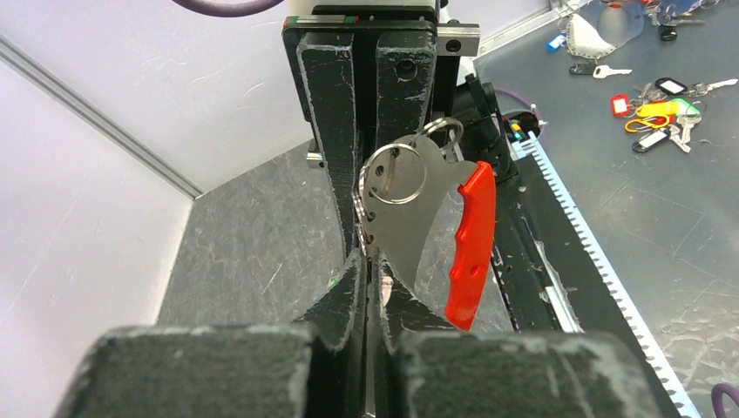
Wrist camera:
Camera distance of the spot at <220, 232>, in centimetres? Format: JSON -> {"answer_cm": 88.5}
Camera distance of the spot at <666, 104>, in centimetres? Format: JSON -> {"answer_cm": 52.3}
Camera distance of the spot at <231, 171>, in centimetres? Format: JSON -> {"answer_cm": 104.5}
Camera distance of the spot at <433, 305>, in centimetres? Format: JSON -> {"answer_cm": 52.6}
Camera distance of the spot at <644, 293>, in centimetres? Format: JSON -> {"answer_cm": 41.3}
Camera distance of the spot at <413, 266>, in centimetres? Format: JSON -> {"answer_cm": 16.8}
